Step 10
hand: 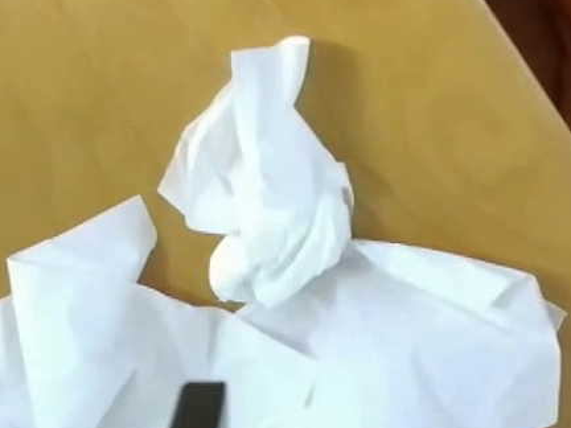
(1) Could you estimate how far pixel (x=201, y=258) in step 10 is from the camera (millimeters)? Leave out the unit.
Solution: 399
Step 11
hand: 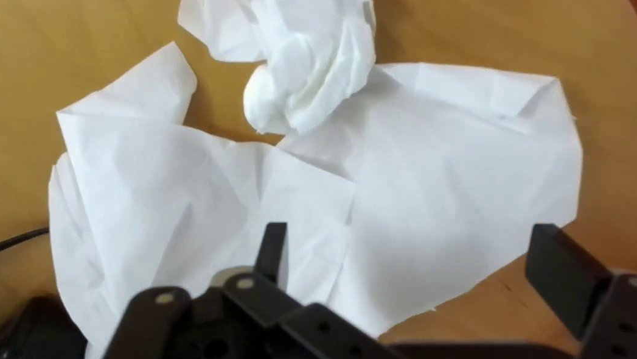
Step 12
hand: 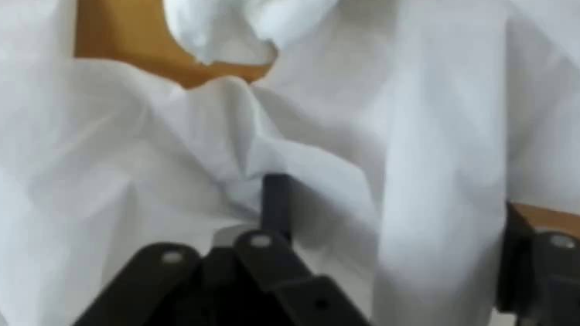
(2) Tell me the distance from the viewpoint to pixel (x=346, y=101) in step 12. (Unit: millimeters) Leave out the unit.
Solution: 140
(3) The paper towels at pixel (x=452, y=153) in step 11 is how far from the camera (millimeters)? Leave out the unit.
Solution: 189
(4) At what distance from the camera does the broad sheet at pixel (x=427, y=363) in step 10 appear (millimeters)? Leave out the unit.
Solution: 378
